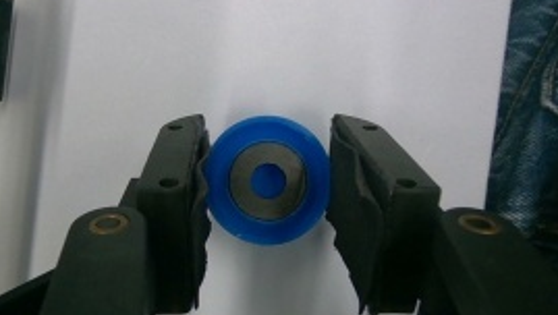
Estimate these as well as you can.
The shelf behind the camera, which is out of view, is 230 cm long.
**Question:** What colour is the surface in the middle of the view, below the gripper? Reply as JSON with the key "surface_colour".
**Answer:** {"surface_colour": "white"}

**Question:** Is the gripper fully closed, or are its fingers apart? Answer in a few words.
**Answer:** Partly open, fingers apart

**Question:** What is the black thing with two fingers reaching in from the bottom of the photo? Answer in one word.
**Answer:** gripper

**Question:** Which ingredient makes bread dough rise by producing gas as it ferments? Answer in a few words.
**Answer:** Yeast

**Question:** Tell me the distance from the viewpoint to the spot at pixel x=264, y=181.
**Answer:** Estimated at 97 mm.

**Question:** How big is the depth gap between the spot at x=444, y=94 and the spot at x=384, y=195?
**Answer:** It's 46 mm farther away.

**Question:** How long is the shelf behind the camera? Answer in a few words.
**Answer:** 230 cm

